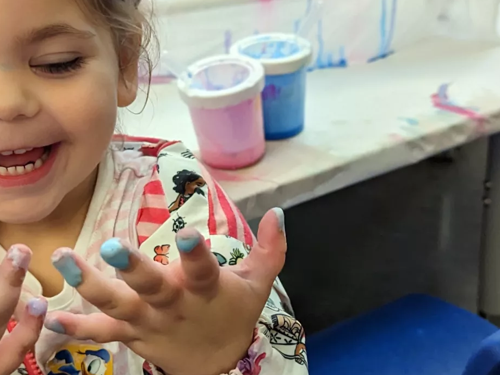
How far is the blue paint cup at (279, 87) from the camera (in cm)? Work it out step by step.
Edge pixels: (270, 33), (270, 140)
Physical size ≈ 13.3 cm
Size in the image = 140 - 33 = 107 px
Focal length ≈ 940 px
Depth = focal length × physical size / size in the image = 940 × 13.3 / 107 = 116.8 cm
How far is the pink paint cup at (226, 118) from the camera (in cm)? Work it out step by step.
Edge pixels: (224, 54), (224, 169)
Physical size ≈ 13.4 cm
Size in the image = 169 - 54 = 115 px
Depth = focal length × physical size / size in the image = 940 × 13.4 / 115 = 109.5 cm
